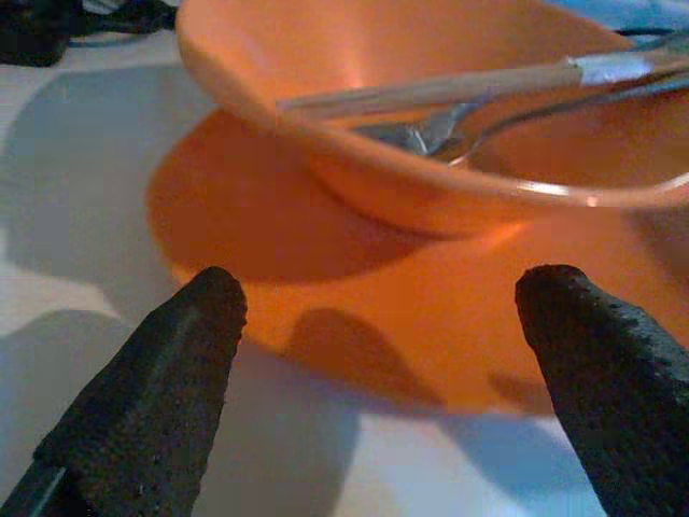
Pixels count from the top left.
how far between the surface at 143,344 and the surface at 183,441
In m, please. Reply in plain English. The real-world distance between the surface at 143,344 and the surface at 183,441 is approximately 0.017 meters.
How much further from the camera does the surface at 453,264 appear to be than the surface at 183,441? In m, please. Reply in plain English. The extra depth of the surface at 453,264 over the surface at 183,441 is 0.086 meters.
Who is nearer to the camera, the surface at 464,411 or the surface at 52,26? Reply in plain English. Between the surface at 464,411 and the surface at 52,26, the one closer to the camera is the surface at 464,411.
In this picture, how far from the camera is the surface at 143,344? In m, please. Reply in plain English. The camera is separated from the surface at 143,344 by 0.070 meters.
